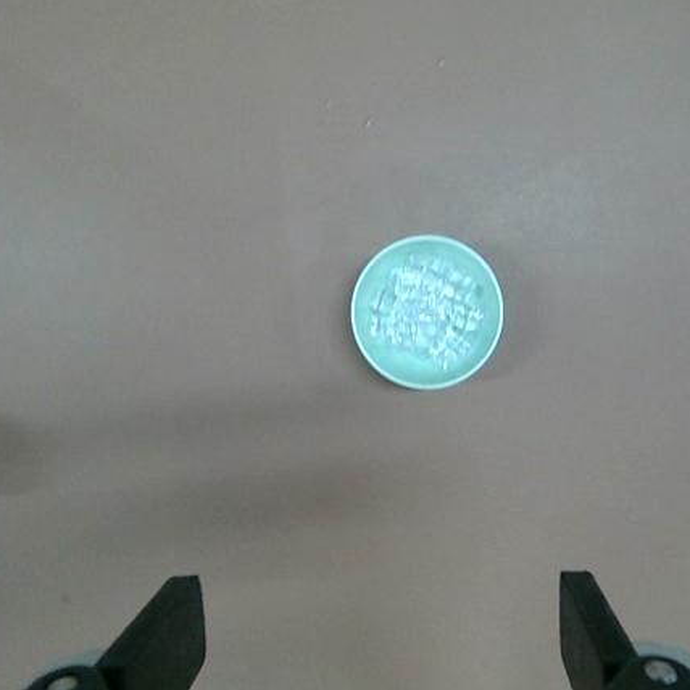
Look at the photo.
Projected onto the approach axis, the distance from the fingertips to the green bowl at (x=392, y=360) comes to 420 mm.
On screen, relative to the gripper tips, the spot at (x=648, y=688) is lower.
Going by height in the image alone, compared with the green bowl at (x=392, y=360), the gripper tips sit lower.
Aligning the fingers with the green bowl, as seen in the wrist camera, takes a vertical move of 10 mm up.
